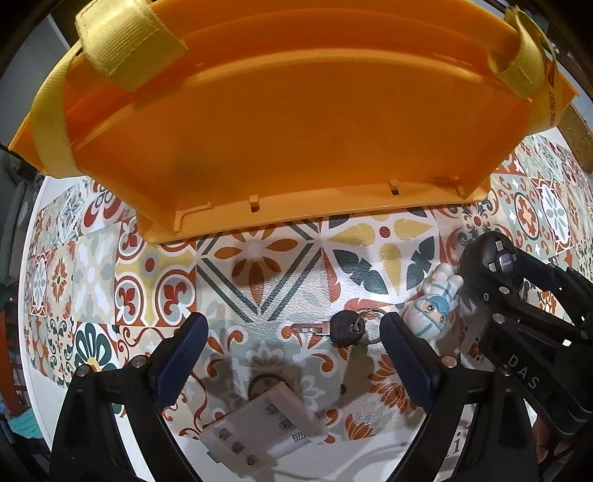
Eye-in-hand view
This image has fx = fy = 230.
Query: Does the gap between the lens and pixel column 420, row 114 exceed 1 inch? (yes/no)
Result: yes
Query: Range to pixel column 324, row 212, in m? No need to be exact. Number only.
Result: 0.14
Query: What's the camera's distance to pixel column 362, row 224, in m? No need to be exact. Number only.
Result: 0.15
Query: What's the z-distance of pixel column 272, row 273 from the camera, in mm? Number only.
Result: 148
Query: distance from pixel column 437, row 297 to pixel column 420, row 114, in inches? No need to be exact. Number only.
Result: 4
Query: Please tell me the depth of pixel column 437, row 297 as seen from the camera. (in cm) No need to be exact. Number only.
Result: 11
